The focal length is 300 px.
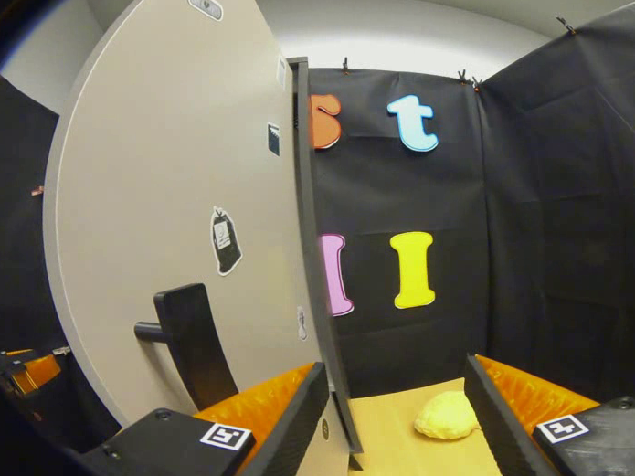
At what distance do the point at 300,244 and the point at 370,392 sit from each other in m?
0.95

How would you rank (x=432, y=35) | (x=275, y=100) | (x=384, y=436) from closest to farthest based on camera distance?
(x=275, y=100)
(x=384, y=436)
(x=432, y=35)

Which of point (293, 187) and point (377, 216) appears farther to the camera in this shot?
point (377, 216)

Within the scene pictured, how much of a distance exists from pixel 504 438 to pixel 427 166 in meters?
1.09

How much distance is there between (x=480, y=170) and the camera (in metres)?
1.02

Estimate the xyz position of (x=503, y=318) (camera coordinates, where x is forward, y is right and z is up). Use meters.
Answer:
(0.942, 0.712, -0.374)

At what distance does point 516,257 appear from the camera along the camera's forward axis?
34.07 inches

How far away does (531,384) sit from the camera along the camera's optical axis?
0.274 feet

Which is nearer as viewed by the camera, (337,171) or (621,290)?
(621,290)

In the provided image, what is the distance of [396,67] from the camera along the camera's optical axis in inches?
41.92

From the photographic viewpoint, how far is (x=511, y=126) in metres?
0.81

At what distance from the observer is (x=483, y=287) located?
1.03 m

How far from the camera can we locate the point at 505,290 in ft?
3.06

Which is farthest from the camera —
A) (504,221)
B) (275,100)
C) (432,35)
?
(432,35)

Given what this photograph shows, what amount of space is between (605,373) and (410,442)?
1.941 ft

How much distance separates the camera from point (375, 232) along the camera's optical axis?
1.01m

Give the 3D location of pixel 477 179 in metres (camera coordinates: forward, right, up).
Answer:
(1.023, 0.630, 0.269)

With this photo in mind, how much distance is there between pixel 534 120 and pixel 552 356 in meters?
0.92

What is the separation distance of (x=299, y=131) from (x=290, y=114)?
0.113ft

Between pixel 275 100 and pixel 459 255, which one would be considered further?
pixel 459 255

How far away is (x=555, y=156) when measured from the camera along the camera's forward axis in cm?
62.6

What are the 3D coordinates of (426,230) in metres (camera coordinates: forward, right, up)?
(1.020, 0.397, 0.030)

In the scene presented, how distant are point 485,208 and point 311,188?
0.91m
